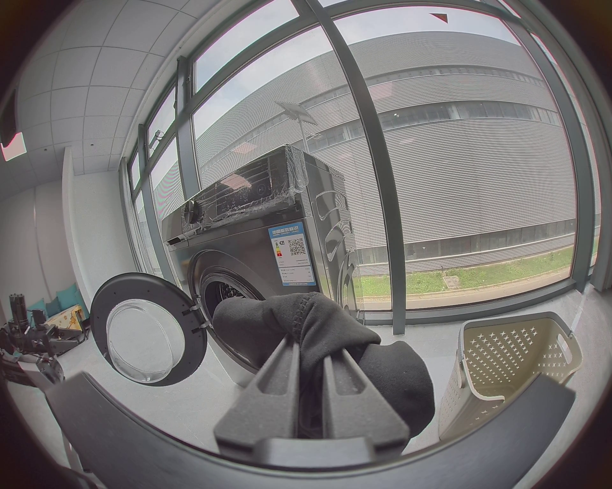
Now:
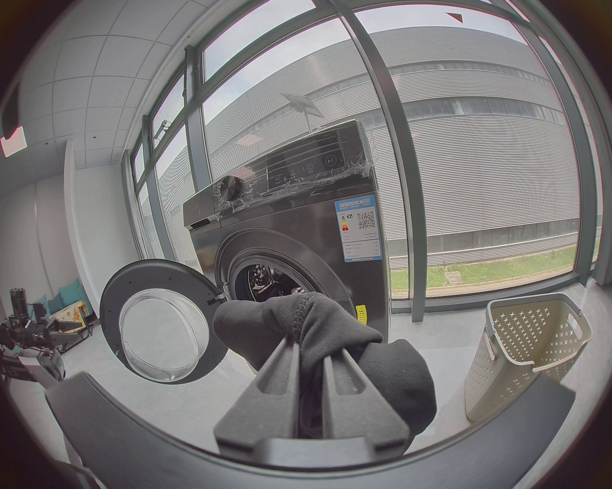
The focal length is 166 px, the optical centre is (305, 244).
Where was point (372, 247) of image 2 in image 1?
[305, 273]
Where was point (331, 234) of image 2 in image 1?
[269, 259]
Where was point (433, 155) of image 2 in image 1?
[412, 163]
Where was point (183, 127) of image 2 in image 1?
[174, 139]
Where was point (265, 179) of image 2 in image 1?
[215, 206]
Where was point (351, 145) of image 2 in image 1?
[278, 173]
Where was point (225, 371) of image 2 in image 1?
[208, 377]
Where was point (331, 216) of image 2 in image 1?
[266, 243]
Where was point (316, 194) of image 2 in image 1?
[253, 221]
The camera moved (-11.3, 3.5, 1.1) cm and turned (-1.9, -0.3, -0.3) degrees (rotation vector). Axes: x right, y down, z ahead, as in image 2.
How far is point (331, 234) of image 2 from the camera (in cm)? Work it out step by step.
In image 1: (269, 259)
Lens distortion: small
Without the rotation = (269, 259) rotated by (1.9, 0.3, 0.3) degrees = (270, 253)
Parallax in x = 270 - 331 = -61 px
Pixels from centre = 270 - 305 = -35 px
Depth = (focal length · move right - pixels from centre · move ahead) / parallax = (166 · (-11.3) - (-35) · 1.1) / (-61) = (-1875.8 - (-38.5)) / (-61) = -1837.3 / (-61) = 30.1 cm
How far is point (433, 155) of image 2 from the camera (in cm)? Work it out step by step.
In image 1: (412, 163)
Lens distortion: too large to triangulate
Depth ≈ 61.1 cm
